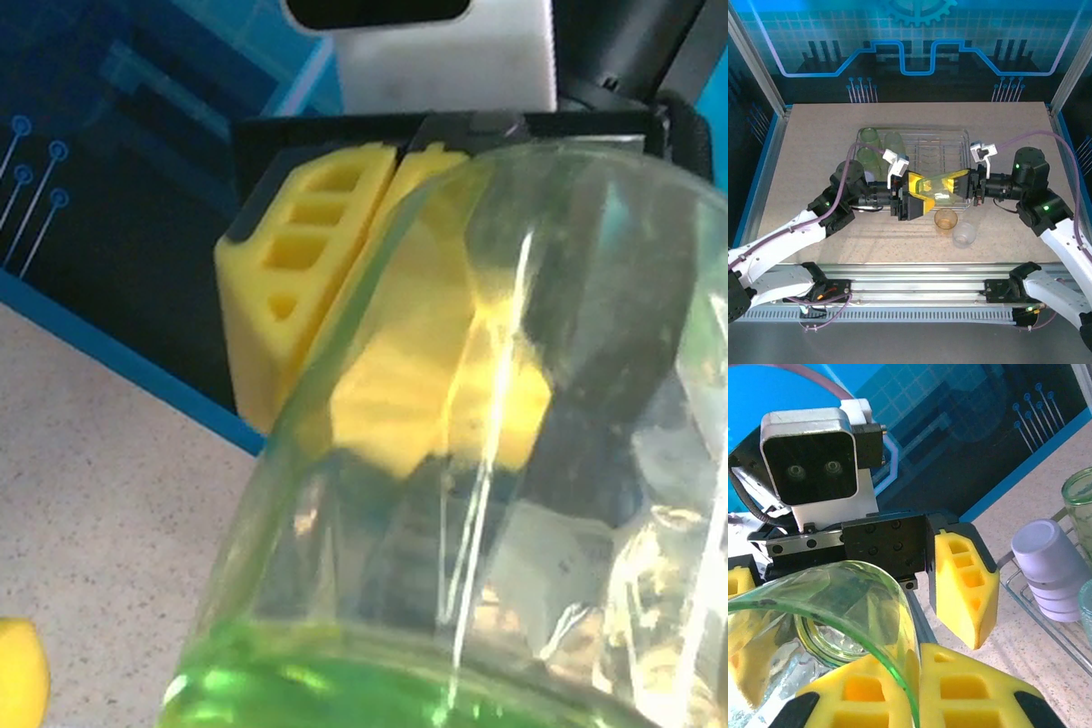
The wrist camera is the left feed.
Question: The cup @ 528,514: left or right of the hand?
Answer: right

